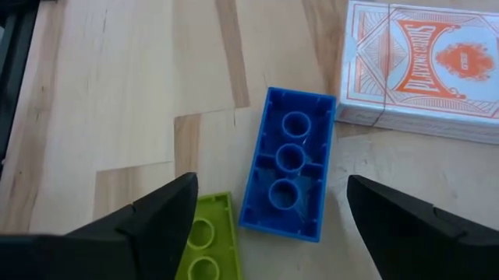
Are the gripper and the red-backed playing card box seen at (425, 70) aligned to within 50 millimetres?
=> no
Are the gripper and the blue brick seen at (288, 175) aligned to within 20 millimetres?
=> yes
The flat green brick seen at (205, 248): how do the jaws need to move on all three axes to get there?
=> 30 millimetres left; 28 millimetres down; 9 millimetres back
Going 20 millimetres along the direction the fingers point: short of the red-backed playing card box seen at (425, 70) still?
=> yes
